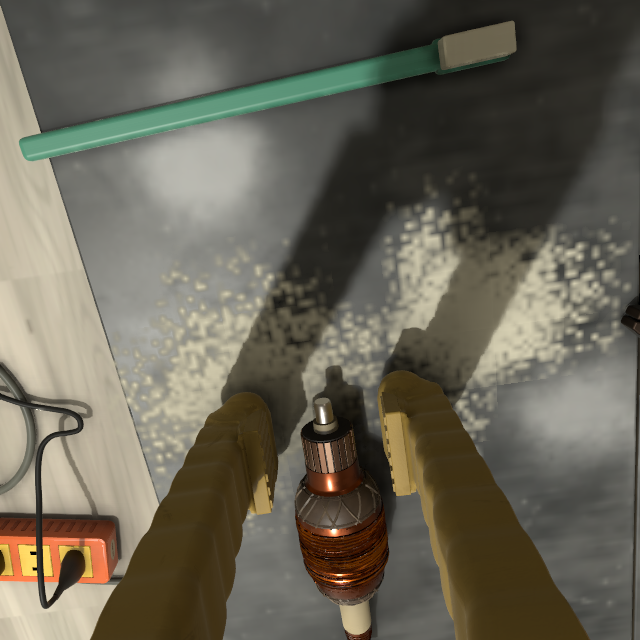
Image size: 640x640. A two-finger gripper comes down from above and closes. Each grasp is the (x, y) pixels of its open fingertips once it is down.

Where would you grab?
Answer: [[250, 51], [270, 142]]

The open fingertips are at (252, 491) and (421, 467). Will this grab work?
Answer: Yes

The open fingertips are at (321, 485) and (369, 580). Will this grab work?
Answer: No

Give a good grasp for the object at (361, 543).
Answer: [[269, 494], [403, 471]]

